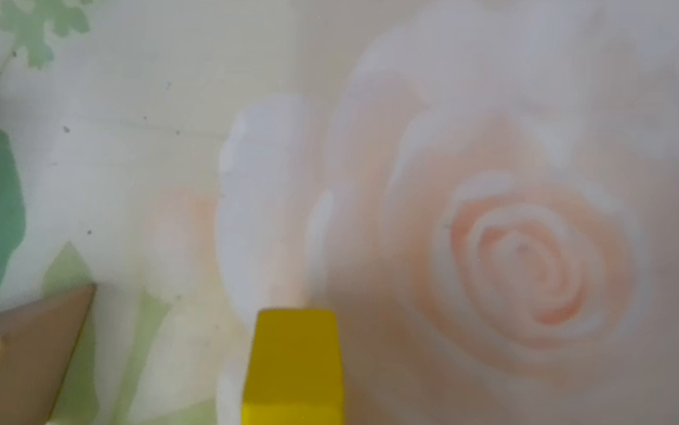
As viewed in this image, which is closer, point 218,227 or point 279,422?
point 279,422

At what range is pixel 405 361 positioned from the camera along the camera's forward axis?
0.394ft

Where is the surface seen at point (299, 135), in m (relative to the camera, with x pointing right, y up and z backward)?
(-0.009, 0.015, -0.115)

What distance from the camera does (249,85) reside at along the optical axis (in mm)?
114

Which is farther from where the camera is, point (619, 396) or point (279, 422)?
point (619, 396)

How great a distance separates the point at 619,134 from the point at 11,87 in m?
0.13

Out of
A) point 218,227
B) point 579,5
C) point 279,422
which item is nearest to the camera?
point 279,422

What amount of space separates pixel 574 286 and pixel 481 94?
0.129ft

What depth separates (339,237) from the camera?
0.385ft

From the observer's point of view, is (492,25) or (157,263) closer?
(492,25)

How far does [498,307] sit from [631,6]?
58 millimetres

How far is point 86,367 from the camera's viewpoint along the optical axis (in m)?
0.14

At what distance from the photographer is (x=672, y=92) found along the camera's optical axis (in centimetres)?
10.2

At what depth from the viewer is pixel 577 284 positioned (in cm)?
11.2

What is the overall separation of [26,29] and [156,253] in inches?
2.32

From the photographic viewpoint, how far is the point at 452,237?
0.11 meters

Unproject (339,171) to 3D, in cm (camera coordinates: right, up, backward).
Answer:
(-0.1, 0.8, -11.5)

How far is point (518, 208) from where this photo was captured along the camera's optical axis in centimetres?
11.0

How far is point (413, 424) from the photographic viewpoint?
0.12 meters

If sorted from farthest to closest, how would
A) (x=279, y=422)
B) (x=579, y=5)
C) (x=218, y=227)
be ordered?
(x=218, y=227) → (x=579, y=5) → (x=279, y=422)

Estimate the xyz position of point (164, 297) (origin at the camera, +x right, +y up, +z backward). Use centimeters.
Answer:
(-4.2, -1.9, -12.7)

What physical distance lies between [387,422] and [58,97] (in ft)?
0.34
